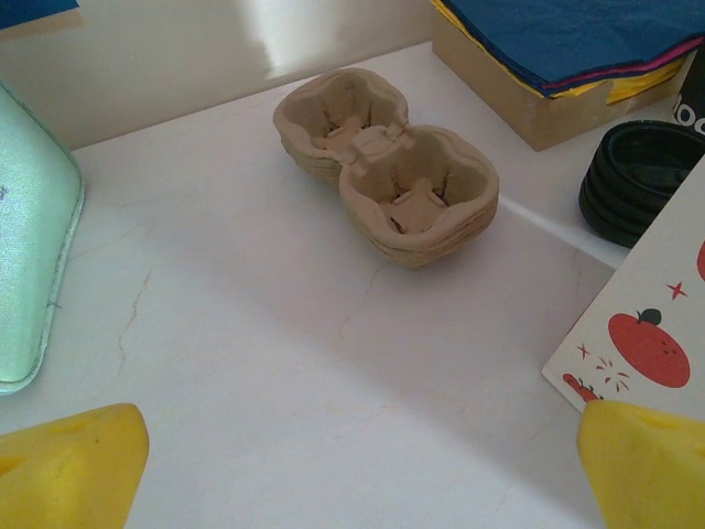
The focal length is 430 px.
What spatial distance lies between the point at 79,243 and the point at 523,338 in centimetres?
42.1

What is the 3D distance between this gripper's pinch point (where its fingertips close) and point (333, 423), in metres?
0.22

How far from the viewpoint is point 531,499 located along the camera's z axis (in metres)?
0.26

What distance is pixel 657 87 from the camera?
399 mm

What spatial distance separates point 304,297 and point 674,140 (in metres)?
0.31

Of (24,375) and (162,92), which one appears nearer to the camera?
(24,375)

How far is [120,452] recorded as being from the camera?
3.38 inches

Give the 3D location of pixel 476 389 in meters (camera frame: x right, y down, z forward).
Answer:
(0.085, 0.087, 0.298)

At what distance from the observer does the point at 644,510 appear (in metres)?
0.07

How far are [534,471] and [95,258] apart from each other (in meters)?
0.41

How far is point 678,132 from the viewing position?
12.61 inches

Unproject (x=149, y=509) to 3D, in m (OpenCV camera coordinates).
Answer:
(-0.136, 0.164, 0.286)

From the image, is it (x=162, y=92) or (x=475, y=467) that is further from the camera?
(x=162, y=92)

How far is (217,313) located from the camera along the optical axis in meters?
0.36

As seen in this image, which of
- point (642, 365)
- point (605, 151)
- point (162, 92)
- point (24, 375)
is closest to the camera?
point (642, 365)

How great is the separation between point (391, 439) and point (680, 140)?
30.5 cm

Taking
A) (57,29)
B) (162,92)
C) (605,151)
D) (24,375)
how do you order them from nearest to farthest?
(605,151)
(24,375)
(57,29)
(162,92)

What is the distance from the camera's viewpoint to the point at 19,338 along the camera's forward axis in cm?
33.7

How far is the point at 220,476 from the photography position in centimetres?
29.1

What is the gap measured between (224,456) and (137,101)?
1.431 ft

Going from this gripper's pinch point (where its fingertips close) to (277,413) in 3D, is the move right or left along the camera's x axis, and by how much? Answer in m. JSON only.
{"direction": "left", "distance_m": 0.056}

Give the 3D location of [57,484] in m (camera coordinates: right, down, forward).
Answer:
(-0.048, 0.036, 0.069)

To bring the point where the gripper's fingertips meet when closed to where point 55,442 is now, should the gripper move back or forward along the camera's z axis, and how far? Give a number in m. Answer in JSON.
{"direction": "back", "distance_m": 0.020}

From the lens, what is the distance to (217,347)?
0.34 meters

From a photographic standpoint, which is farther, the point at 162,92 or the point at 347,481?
the point at 162,92

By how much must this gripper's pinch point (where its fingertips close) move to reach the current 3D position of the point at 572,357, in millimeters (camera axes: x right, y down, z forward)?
(127, 20, 159)

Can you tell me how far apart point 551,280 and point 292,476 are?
0.779 feet
